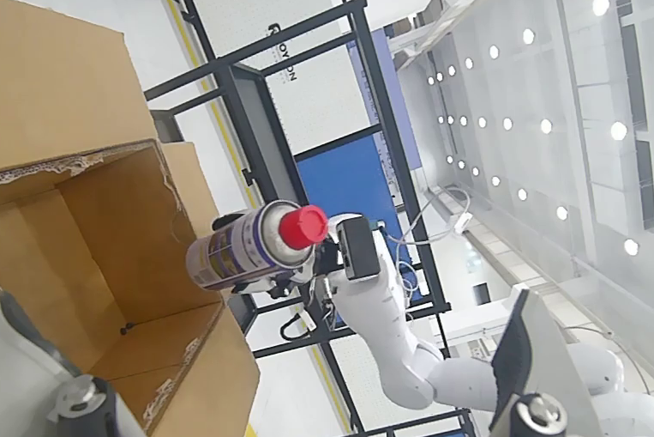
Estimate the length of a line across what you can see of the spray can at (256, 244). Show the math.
Physical size: about 6.1 cm
Edges: (247, 211), (266, 275)
Size in pixels = sqrt((266 - 247)^2 + (275 - 211)^2) = 67 px
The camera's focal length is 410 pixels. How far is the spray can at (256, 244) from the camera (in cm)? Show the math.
Depth = focal length * physical size / size in pixels = 410 * 6.1 / 67 = 37.3 cm
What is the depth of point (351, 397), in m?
3.533
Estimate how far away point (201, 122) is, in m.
2.935
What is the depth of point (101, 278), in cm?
56.3
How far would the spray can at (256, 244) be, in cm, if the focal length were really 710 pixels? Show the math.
Depth = focal length * physical size / size in pixels = 710 * 6.1 / 67 = 64.6 cm
